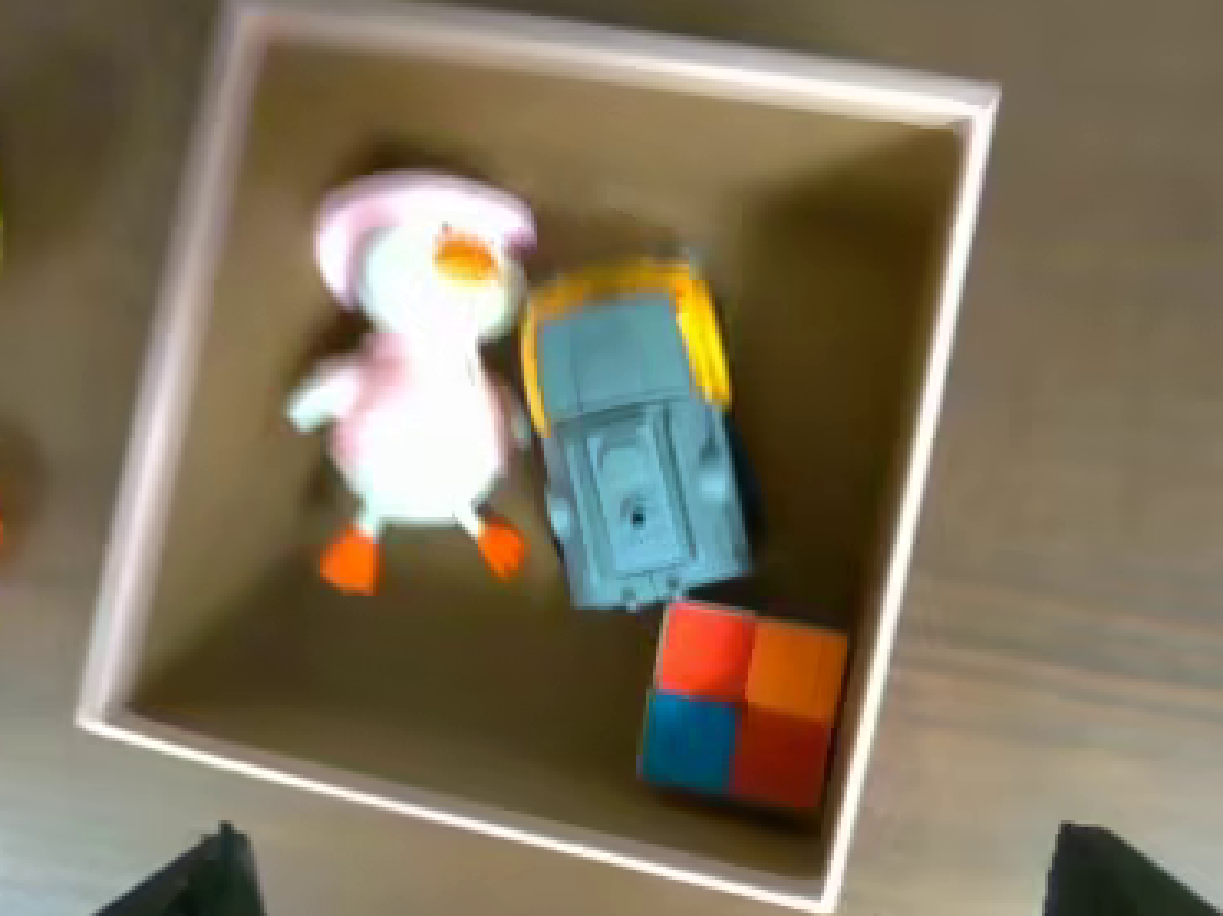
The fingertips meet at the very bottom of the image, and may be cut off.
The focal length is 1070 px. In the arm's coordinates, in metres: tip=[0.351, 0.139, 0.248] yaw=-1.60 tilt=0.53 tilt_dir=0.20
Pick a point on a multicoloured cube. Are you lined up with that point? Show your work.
Multicoloured cube: pixel (749, 673)
Going straight down, the gripper lands at: (726, 689)
Offset right in the image ≈ 0.006 m
Offset up in the image ≈ 0.005 m
Image right, in the arm's axes = (cos(yaw), sin(yaw)) = (cos(-1.60), sin(-1.60)) = (-0.029, -1.000)
Image up, in the arm's axes = (-sin(yaw), cos(yaw)) = (1.000, -0.029)
Move = offset right * image right + offset up * image up = 0.006 * (-0.029, -1.000) + 0.005 * (1.000, -0.029) = (0.005, -0.006) m
New position = tip + move = (0.351, 0.139) + (0.005, -0.006) = (0.356, 0.133) m
Distance to move = sqrt(0.005^2 + (-0.006)^2) = 0.008 m
Lined up (within 0.02 m)? 0.008 < 0.02, so yes
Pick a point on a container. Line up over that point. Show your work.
Container: pixel (433, 700)
Going straight down, the gripper lands at: (726, 689)
Offset right in the image ≈ -0.099 m
Offset up in the image ≈ -0.010 m
Image right, in the arm's axes = (cos(yaw), sin(yaw)) = (cos(-1.60), sin(-1.60)) = (-0.029, -1.000)
Image up, in the arm's axes = (-sin(yaw), cos(yaw)) = (1.000, -0.029)
Move = offset right * image right + offset up * image up = -0.099 * (-0.029, -1.000) + (-0.010) * (1.000, -0.029) = (-0.007, 0.099) m
New position = tip + move = (0.351, 0.139) + (-0.007, 0.099) = (0.344, 0.238) m
Distance to move = sqrt((-0.007)^2 + 0.099^2) = 0.099 m
Lined up before moving (within 0.02 m)? 0.099 >= 0.02, so no
